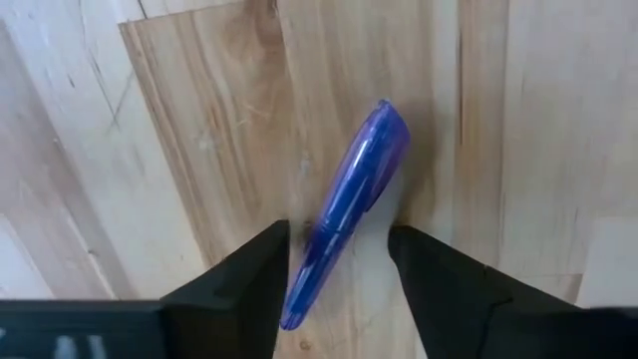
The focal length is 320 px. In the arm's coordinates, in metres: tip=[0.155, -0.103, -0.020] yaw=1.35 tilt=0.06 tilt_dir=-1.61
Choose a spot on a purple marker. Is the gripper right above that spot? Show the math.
Purple marker: at (343, 215)
Going straight down, the gripper lands at: (350, 238)
Offset right in the image ~ -0.003 m
Offset up in the image ~ 0.017 m
Image right, in the arm's axes = (cos(yaw), sin(yaw)) = (cos(1.35), sin(1.35)) = (0.219, 0.976)
Image up, in the arm's axes = (-sin(yaw), cos(yaw)) = (-0.976, 0.219)
Move = offset right * image right + offset up * image up = -0.003 * (0.219, 0.976) + 0.017 * (-0.976, 0.219) = (-0.017, 0.001) m
New position = tip + move = (0.155, -0.103) + (-0.017, 0.001) = (0.138, -0.102) m
Length of the move = sqrt((-0.017)**2 + 0.001**2) = 0.017 m
Lined up (within 0.02 m)? 0.017 < 0.02, so yes
